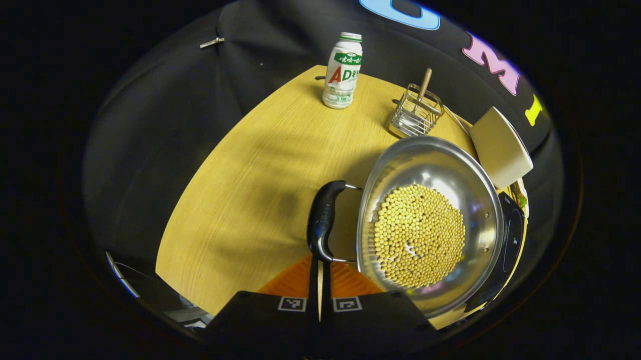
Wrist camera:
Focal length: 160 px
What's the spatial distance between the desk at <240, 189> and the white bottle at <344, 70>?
26.6 centimeters.
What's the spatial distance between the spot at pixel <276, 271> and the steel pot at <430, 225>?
22.2 centimeters.
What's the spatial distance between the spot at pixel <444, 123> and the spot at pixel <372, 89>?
25.1 centimeters.
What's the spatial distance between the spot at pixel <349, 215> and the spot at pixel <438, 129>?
37.6 centimeters.
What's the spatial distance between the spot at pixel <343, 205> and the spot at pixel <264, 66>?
72.9 centimeters.
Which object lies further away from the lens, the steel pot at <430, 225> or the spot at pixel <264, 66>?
The spot at pixel <264, 66>.
